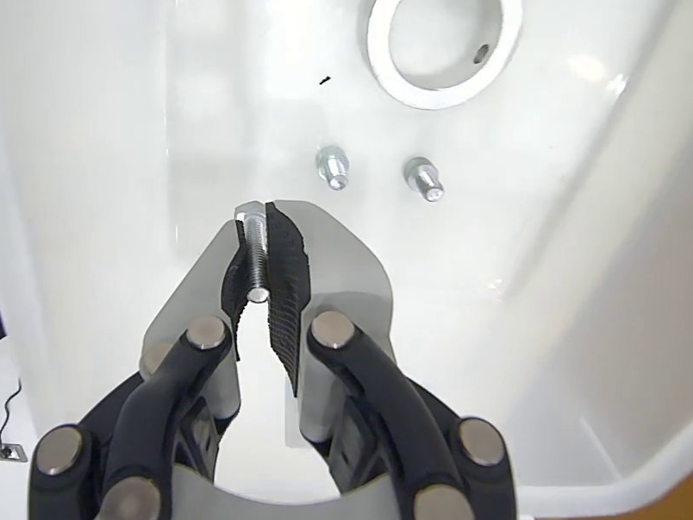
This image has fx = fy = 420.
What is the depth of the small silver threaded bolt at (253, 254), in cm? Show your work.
Physical size ≈ 2.9 cm
Edges: (249, 203), (257, 302)
Size in pixels = √((257 - 249)² + (302 - 203)²) = 99 px
Distance = focal length × physical size / size in pixels = 420 × 2.9 / 99 = 12.3 cm
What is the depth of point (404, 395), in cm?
7.4
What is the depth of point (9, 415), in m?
1.308
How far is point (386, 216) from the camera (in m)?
0.184
